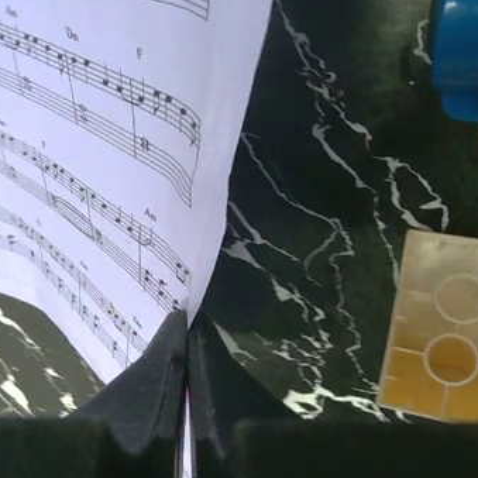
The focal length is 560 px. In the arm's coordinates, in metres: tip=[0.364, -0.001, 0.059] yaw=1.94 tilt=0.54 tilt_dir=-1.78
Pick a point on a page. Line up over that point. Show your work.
Page: at (54, 61)
Where the gripper would land: (252, 242)
Error right in the image ≈ -0.070 m
Error up in the image ≈ 0.051 m
Image right, in the arm's axes = (cos(yaw), sin(yaw)) = (cos(1.94), sin(1.94)) = (-0.361, 0.933)
Image up, in the arm's axes = (-sin(yaw), cos(yaw)) = (-0.933, -0.361)
Move = error right × image right + error up × image up = -0.070 × (-0.361, 0.933) + 0.051 × (-0.933, -0.361) = (-0.022, -0.084) m
New position = tip + move = (0.364, -0.001) + (-0.022, -0.084) = (0.342, -0.085) m
Length of the move = √((-0.022)² + (-0.084)²) = 0.087 m
Lined up to begin with (within 0.02 m)? 0.087 ≥ 0.02, so no
